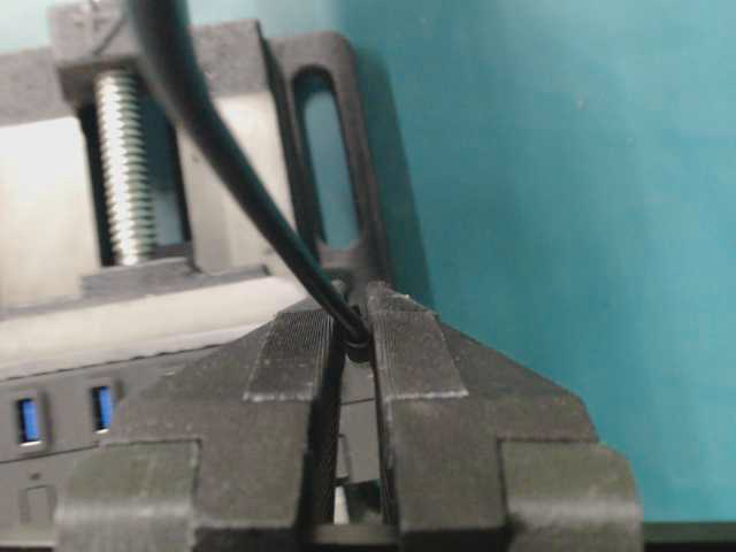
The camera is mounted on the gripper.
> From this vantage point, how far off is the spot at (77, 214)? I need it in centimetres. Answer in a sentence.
From the lens, the spot at (77, 214) is about 24.7 centimeters away.
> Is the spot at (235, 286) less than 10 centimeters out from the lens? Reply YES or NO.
NO
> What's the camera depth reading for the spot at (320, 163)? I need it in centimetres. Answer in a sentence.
The distance between the lens and the spot at (320, 163) is 28.4 centimeters.
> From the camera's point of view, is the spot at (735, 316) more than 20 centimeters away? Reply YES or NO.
YES
